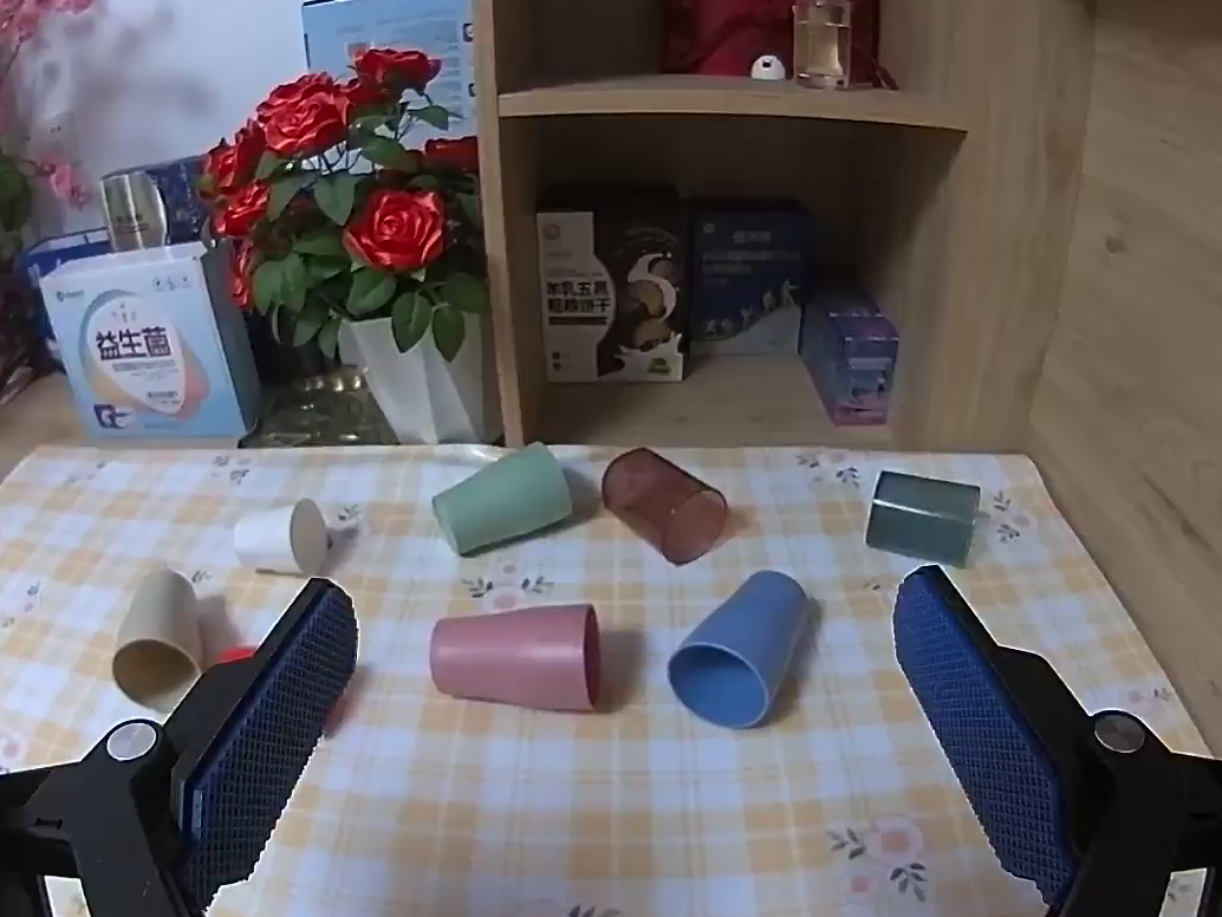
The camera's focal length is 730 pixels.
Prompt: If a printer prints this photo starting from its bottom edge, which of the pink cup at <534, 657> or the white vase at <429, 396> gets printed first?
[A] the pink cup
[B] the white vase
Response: [A] the pink cup

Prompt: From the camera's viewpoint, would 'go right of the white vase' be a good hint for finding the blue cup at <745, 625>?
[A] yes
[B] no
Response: [A] yes

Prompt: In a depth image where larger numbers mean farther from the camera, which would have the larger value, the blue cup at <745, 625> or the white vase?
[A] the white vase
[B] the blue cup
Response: [A] the white vase

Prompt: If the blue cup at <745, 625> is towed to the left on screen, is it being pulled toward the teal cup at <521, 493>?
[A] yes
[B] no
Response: [A] yes

